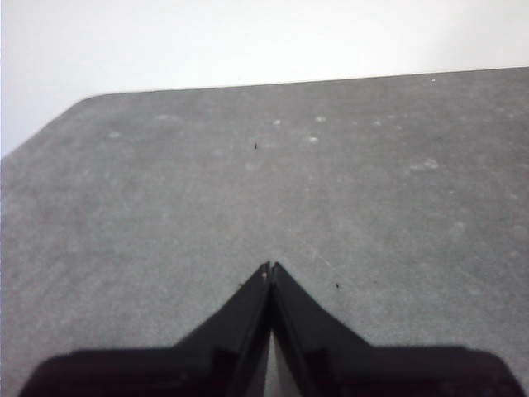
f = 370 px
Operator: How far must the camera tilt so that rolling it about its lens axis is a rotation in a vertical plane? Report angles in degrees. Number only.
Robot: 33
